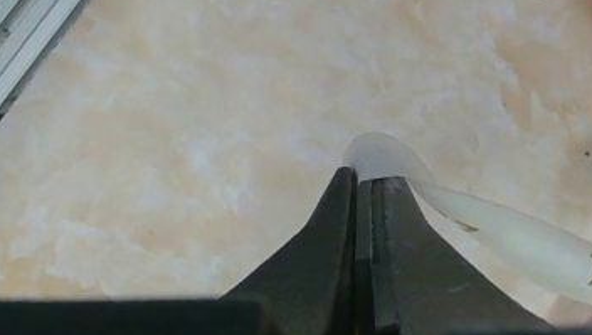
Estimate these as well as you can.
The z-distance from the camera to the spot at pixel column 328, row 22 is 0.38 m.
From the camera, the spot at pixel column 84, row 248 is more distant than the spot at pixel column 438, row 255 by 0.29 m.
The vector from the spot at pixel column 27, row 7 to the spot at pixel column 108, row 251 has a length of 0.16 m.
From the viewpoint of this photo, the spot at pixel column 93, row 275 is 0.39 m away.
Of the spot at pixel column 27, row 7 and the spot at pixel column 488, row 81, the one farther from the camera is the spot at pixel column 27, row 7.
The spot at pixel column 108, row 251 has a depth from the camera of 0.39 m.
